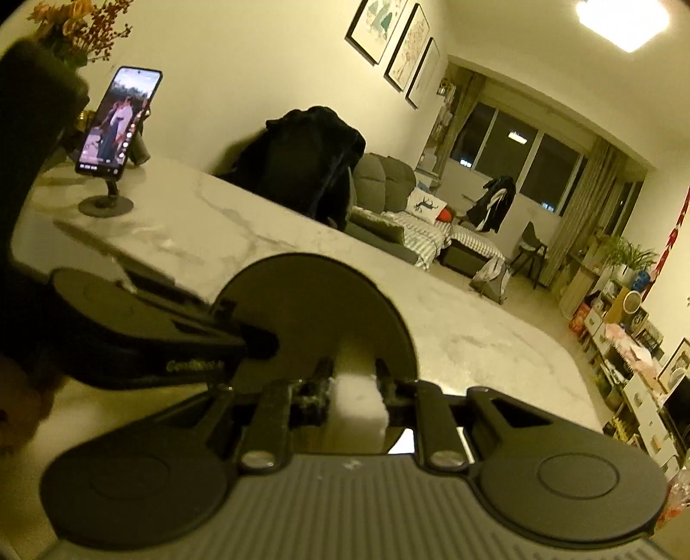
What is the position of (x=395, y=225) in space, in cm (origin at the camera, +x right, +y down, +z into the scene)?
(17.1, -27.2, 136.4)

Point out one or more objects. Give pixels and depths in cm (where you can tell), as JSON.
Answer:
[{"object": "round stand", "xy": [106, 206], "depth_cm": 36.2}, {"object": "dark coat", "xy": [306, 159], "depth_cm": 110.7}, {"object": "white sponge block", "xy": [357, 400]}]

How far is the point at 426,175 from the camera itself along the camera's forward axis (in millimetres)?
3844

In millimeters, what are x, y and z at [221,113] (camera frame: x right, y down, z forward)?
(-519, -678, 1032)

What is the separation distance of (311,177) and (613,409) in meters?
2.707

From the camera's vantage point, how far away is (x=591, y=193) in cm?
353.4

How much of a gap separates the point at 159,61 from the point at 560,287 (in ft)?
15.771

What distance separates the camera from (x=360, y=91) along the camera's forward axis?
5.979 ft

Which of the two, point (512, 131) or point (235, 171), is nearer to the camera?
point (235, 171)

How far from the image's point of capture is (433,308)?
0.445 meters

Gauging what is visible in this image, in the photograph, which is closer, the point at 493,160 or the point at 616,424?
the point at 616,424

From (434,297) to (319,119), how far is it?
95.2 cm

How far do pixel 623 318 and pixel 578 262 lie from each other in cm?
155.9

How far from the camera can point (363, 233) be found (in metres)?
1.279

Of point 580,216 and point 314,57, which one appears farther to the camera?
point 580,216

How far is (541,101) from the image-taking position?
2.938 metres

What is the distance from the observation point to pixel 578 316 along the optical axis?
297.8 centimetres

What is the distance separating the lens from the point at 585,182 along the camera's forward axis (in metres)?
3.560
